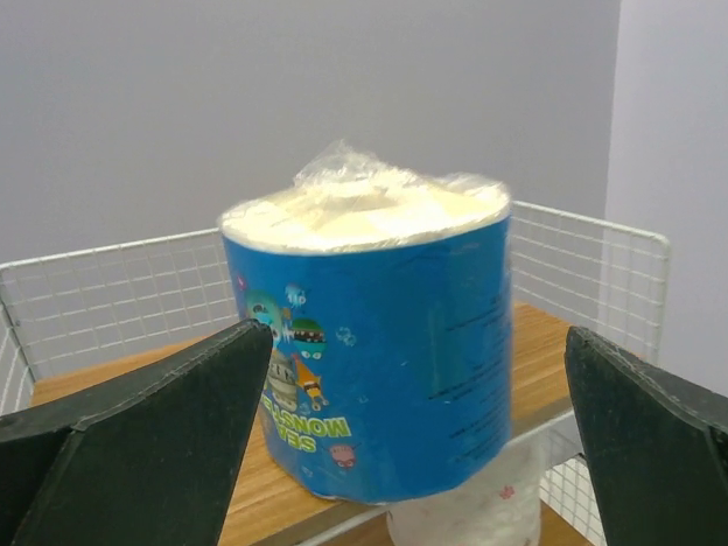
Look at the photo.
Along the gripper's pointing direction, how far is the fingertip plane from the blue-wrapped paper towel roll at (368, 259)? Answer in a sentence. The approach depth from the fingertips to the blue-wrapped paper towel roll at (368, 259) is about 0.018 m.
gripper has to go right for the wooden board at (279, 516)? no
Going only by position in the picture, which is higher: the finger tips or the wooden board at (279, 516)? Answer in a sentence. The finger tips are higher in the picture.
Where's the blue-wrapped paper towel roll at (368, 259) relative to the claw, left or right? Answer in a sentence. To reach the blue-wrapped paper towel roll at (368, 259), the hand has to go left.
